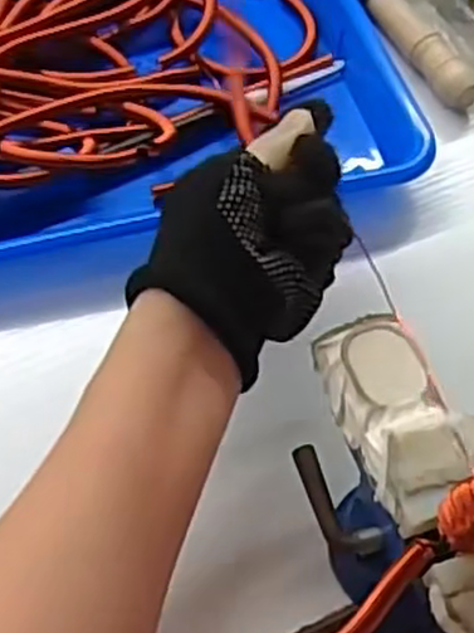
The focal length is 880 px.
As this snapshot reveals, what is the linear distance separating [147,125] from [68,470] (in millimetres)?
248

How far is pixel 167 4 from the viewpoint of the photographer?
1.787ft

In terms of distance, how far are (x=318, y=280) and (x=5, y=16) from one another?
10.51 inches

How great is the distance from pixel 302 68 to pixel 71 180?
162 millimetres

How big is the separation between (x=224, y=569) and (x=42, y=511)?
4.51 inches

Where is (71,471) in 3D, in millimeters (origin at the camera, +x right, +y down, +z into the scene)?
(-56, 53, 295)

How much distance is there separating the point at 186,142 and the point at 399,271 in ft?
0.453

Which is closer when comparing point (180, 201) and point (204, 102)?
point (180, 201)

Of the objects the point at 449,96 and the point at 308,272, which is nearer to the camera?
the point at 308,272

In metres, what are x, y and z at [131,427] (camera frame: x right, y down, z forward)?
(-0.038, 0.039, 0.310)

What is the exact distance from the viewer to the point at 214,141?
0.499 meters

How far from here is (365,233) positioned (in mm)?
494

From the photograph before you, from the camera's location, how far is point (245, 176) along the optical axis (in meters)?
0.363

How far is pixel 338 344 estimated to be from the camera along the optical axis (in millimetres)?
351

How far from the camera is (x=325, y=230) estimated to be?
14.94 inches

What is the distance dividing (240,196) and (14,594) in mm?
177

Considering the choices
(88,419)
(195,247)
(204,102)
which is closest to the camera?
(88,419)

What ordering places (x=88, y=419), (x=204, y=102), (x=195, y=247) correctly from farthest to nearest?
(x=204, y=102) → (x=195, y=247) → (x=88, y=419)

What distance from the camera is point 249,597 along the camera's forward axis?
14.45 inches

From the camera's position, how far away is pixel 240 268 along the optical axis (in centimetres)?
36.8

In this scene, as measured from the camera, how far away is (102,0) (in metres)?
0.535

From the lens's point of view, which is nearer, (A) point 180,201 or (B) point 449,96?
(A) point 180,201

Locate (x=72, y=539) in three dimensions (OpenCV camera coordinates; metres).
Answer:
(-0.054, 0.073, 0.283)
